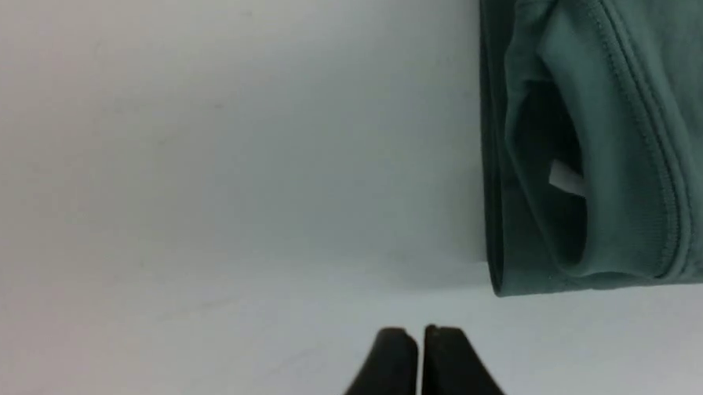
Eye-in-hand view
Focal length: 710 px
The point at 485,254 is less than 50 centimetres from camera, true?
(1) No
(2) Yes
2
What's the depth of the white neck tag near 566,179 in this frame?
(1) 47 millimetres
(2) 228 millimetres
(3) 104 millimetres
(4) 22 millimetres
2
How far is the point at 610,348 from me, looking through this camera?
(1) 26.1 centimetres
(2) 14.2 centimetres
1
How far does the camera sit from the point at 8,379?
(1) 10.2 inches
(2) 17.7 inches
1
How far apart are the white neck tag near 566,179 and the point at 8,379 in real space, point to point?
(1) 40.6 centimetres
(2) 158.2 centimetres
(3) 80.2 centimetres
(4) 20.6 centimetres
4
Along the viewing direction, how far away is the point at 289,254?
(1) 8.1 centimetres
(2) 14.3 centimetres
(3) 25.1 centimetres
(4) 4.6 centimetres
3
